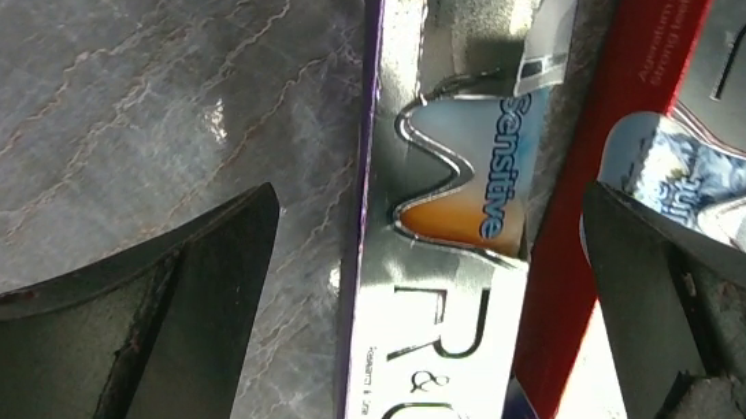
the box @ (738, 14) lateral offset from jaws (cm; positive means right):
7.8
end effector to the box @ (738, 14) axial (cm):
2.6
